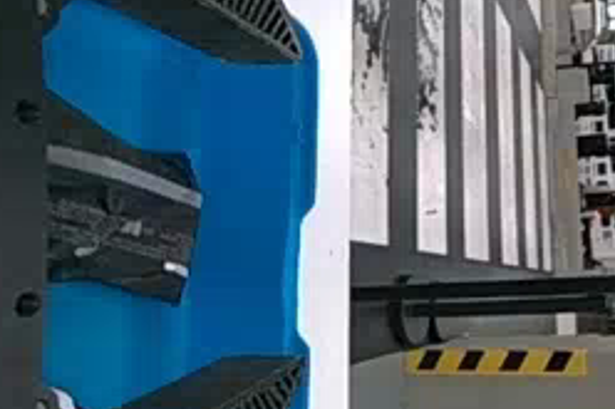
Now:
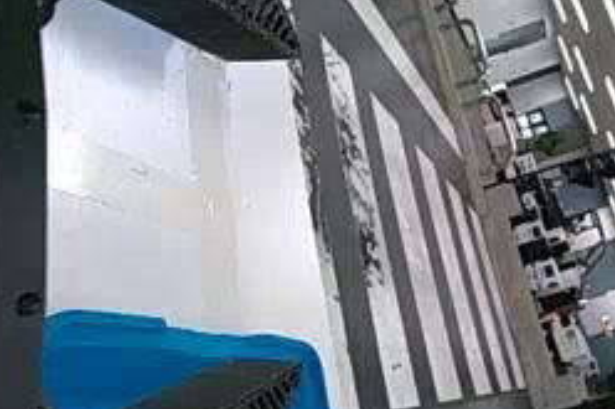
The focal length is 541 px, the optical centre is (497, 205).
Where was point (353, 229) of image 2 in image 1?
[414, 67]
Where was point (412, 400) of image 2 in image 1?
[440, 248]
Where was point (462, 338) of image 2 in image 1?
[501, 206]
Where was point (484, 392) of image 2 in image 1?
[511, 263]
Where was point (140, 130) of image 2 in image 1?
out of view
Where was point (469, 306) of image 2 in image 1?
[515, 179]
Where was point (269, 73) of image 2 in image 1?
out of view
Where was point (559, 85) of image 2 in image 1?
out of view
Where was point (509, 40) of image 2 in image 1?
out of view
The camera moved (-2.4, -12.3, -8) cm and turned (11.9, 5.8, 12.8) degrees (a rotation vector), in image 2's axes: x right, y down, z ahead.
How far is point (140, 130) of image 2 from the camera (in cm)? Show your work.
In image 1: out of view, so can't triangulate
Depth ≈ 43.4 cm
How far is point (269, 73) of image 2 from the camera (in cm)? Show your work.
In image 1: out of view, so can't triangulate
Depth ≈ 69.7 cm
